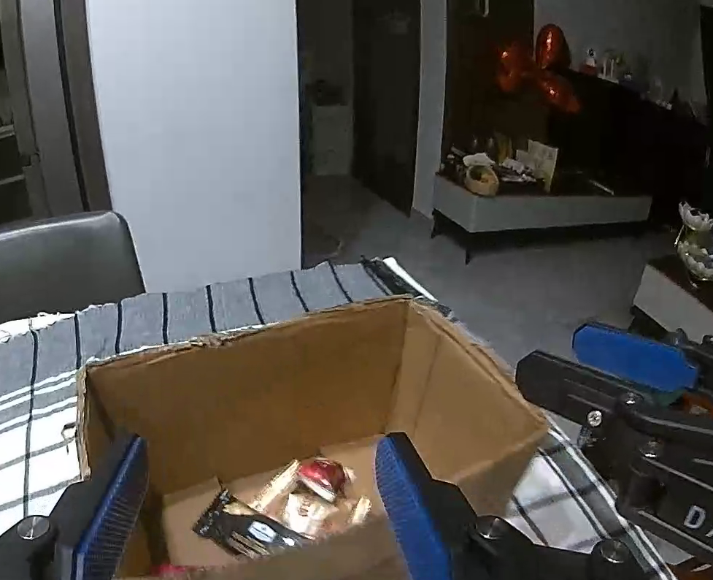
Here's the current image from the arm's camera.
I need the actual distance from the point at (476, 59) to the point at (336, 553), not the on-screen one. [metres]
2.61
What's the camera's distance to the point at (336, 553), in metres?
0.17
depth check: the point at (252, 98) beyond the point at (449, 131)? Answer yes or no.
No
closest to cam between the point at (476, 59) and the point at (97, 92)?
point at (97, 92)
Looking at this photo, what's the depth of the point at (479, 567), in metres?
0.06
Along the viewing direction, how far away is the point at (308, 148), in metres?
3.43
